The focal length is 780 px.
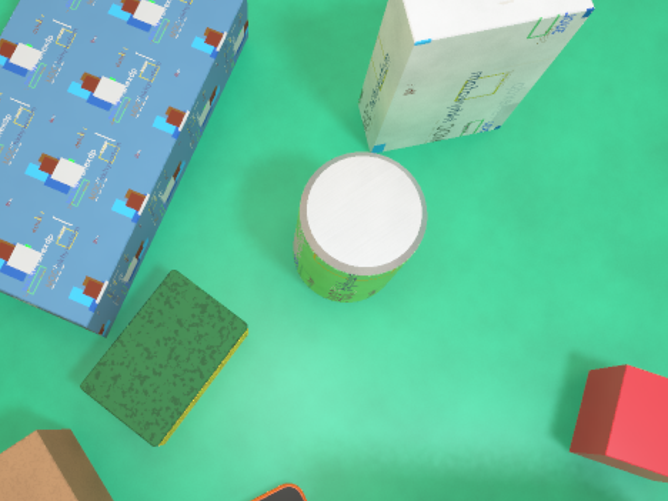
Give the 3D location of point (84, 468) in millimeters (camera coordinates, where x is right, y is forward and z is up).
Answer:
(-158, 482, -139)

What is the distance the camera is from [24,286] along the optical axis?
0.467 metres

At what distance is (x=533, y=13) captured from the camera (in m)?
0.415

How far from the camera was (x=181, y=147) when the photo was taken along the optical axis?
0.519 m

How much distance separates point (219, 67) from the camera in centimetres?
53.2

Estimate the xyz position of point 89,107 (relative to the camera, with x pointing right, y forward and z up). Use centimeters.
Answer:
(-16.0, 49.6, 9.4)

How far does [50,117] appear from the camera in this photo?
1.614ft

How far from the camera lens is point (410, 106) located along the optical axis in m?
0.495

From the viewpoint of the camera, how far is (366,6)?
0.598m

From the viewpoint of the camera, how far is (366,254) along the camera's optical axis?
44.2 centimetres

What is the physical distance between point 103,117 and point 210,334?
158 mm

